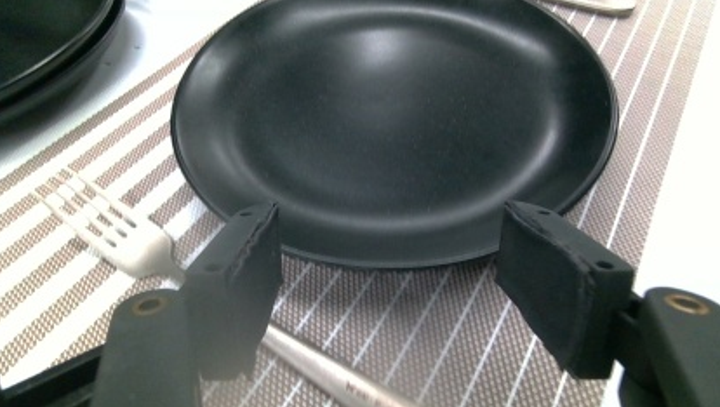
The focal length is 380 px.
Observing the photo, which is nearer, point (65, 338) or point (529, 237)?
point (529, 237)

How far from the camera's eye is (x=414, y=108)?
200 millimetres

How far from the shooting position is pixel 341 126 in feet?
0.646

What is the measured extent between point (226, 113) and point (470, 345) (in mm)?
160

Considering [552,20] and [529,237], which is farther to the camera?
[552,20]

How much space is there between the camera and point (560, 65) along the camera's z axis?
19.1 cm

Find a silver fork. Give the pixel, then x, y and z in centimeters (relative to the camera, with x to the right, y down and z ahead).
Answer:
[103, 226], at (-12.2, 1.1, 17.8)

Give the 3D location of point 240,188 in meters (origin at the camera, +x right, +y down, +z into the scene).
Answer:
(-0.052, -0.007, 0.166)

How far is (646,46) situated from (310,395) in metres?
0.270

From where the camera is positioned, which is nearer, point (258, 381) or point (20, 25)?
point (258, 381)

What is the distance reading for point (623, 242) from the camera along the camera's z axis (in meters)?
0.157

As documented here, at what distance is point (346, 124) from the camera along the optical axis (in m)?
0.198

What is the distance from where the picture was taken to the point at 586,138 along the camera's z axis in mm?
161

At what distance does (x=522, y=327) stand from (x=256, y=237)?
0.109m

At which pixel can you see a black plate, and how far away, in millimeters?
(390, 110), 201 millimeters

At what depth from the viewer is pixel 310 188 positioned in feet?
0.568

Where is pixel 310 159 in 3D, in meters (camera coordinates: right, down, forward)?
(-0.024, -0.022, 0.184)

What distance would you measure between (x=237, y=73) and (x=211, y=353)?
0.599 ft

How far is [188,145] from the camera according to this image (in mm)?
172
